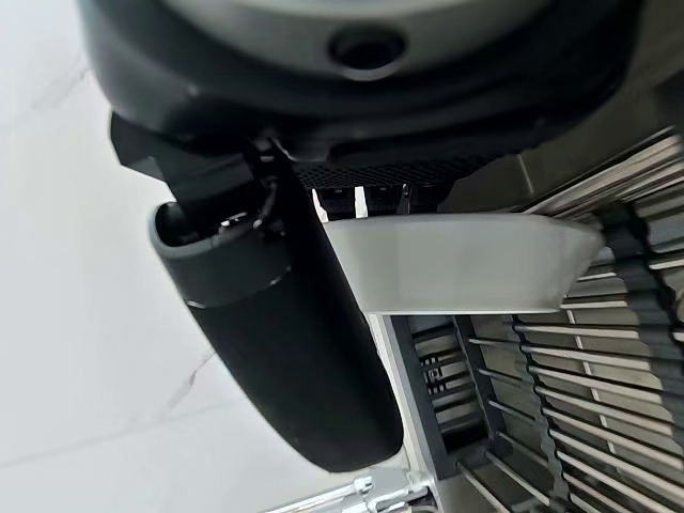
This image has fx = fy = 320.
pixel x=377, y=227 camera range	4.7 inches.
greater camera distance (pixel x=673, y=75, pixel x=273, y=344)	Pixel x=673, y=75.
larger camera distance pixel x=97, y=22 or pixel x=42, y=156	Pixel x=42, y=156.
